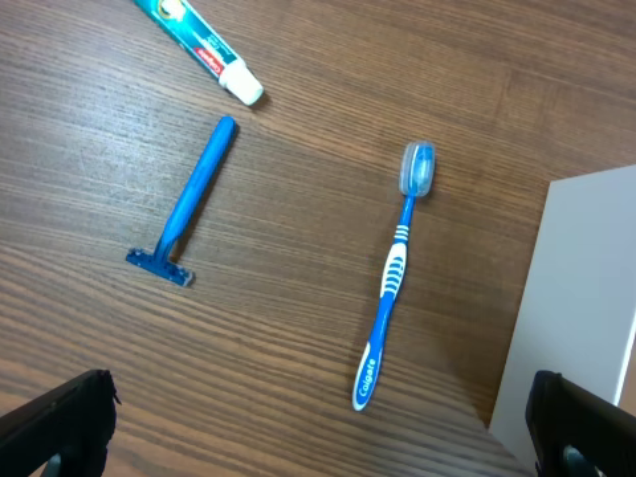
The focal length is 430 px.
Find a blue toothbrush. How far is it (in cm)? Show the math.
Location: (419, 157)
Endpoints: (366, 404), (423, 142)
Apparent size = sqrt((423 - 366)^2 + (404 - 142)^2) = 268 px
True size: about 17.7 cm
Distance = focal length * true size / apparent size = 430 * 17.7 / 268 = 28.4 cm
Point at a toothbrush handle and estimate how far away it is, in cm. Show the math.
Location: (395, 263)
Endpoints: (358, 410), (413, 197)
Apparent size = sqrt((413 - 358)^2 + (410 - 197)^2) = 220 px
True size: about 14.8 cm
Distance = focal length * true size / apparent size = 430 * 14.8 / 220 = 28.9 cm
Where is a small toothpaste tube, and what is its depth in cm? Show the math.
Location: (186, 24)
Endpoints: (191, 55), (214, 31)
Apparent size = sqrt((214 - 191)^2 + (55 - 31)^2) = 33 px
True size: about 2.1 cm
Distance = focal length * true size / apparent size = 430 * 2.1 / 33 = 27.4 cm
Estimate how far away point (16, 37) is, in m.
0.28
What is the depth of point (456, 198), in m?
0.30
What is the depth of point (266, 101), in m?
0.29
